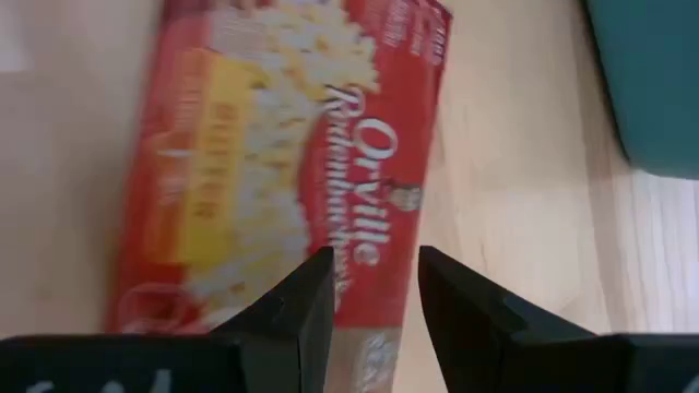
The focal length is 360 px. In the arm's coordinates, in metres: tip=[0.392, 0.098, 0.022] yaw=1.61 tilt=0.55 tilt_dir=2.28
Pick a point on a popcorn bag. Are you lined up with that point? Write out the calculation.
Popcorn bag: pixel (285, 137)
Going straight down, the gripper lands at: (357, 250)
Gap right in the image ~ -0.026 m
Gap up in the image ~ 0.038 m
Image right, in the arm's axes = (cos(yaw), sin(yaw)) = (cos(1.61), sin(1.61)) = (-0.039, 0.999)
Image up, in the arm's axes = (-sin(yaw), cos(yaw)) = (-0.999, -0.039)
Move = gap right * image right + gap up * image up = -0.026 * (-0.039, 0.999) + 0.038 * (-0.999, -0.039) = (-0.037, -0.027) m
New position = tip + move = (0.392, 0.098) + (-0.037, -0.027) = (0.355, 0.071) m
Distance to move = sqrt((-0.037)**2 + (-0.027)**2) = 0.046 m
Lined up (within 0.02 m)? 0.046 >= 0.02, so no
